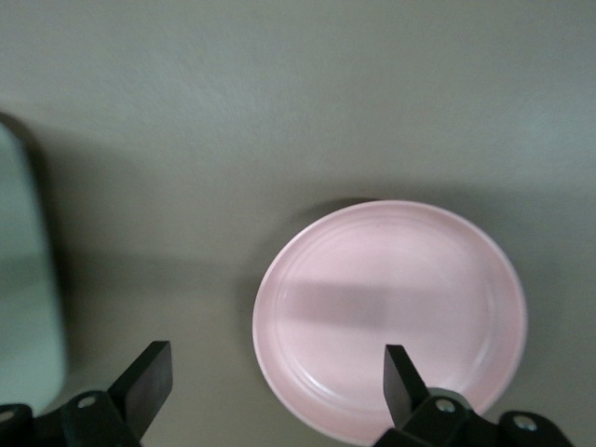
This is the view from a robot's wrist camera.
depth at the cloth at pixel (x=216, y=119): Not in frame.
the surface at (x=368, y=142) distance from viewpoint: 0.257 metres.
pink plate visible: Yes.
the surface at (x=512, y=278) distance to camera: 0.256 metres.
